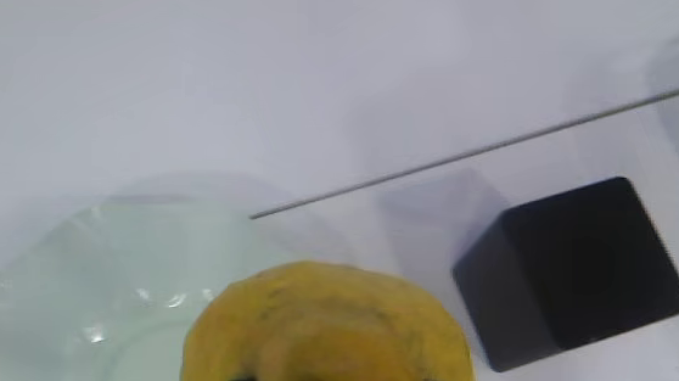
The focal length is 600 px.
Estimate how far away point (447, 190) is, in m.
0.42
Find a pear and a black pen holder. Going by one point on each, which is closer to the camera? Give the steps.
Pear: at (325, 374), depth ~ 10.4 cm
Black pen holder: at (574, 270), depth ~ 29.8 cm
Compare the depths: 10.4 < 29.8
Closer to the camera: pear
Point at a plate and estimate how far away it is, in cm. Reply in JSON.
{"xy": [34, 374], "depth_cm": 34.7}
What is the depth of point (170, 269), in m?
0.38
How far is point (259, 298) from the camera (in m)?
0.14
